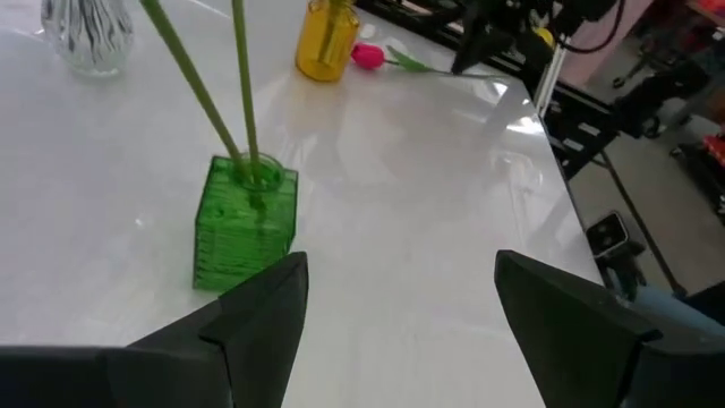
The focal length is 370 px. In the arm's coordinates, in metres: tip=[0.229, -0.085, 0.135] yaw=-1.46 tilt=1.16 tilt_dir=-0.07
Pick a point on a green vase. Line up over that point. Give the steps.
Green vase: pixel (245, 221)
Where the gripper would land: (282, 407)
Offset right in the image ≈ -0.048 m
Offset up in the image ≈ 0.066 m
Image right, in the arm's axes = (cos(yaw), sin(yaw)) = (cos(-1.46), sin(-1.46)) = (0.111, -0.994)
Image up, in the arm's axes = (-sin(yaw), cos(yaw)) = (0.994, 0.111)
Move = offset right × image right + offset up × image up = -0.048 × (0.111, -0.994) + 0.066 × (0.994, 0.111) = (0.060, 0.055) m
Goal = tip + move = (0.229, -0.085) + (0.060, 0.055) = (0.289, -0.030) m
Length of the move = √(0.060² + 0.055²) = 0.081 m
Lined up to begin with (within 0.02 m)? 0.081 ≥ 0.02, so no
